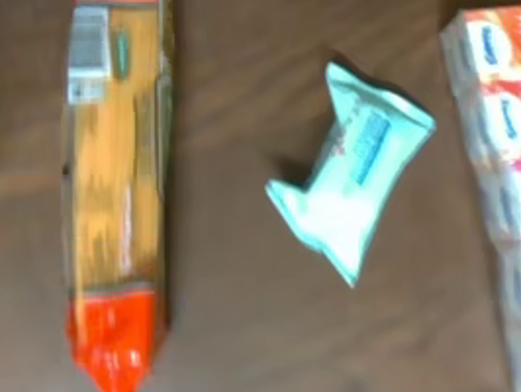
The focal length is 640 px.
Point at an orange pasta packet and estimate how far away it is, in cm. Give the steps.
Location: (118, 120)
Edge pixels: (67, 163), (167, 163)
Size in the image = 167 - 67 = 100 px
Physical size ≈ 6.2 cm
Distance = focal length · physical size / size in the image = 640 · 6.2 / 100 = 39.7 cm
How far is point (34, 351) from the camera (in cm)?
41.4
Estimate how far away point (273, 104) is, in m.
0.459
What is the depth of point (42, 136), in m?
0.439
